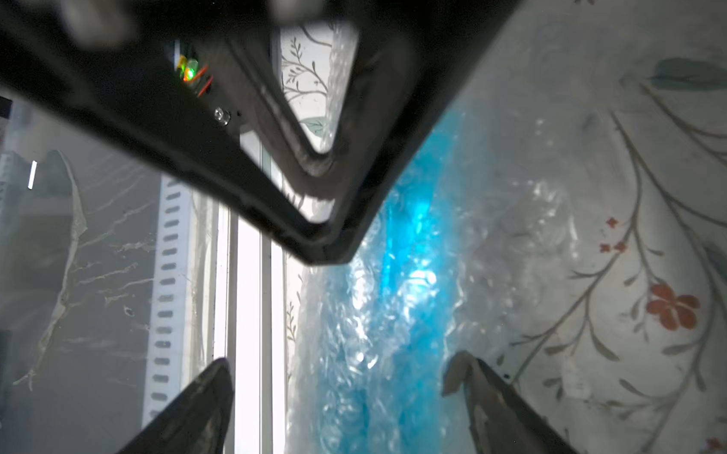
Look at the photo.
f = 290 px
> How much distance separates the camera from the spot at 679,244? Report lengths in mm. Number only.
118
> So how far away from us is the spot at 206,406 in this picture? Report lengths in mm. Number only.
81
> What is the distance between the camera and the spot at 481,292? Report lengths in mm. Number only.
143
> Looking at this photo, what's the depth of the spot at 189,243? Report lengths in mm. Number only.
223
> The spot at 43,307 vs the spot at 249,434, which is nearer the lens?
spot at 249,434
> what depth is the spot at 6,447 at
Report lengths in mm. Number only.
289
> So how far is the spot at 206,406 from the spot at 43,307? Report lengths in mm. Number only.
373
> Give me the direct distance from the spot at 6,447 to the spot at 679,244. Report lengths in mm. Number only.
553
